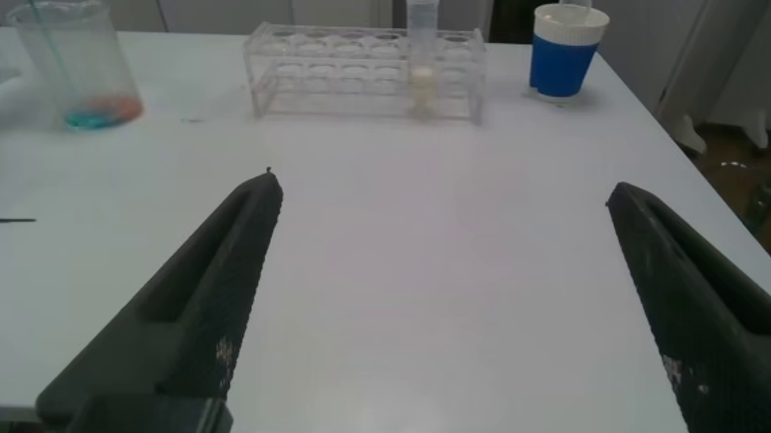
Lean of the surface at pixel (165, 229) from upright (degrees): 90
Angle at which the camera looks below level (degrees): 42
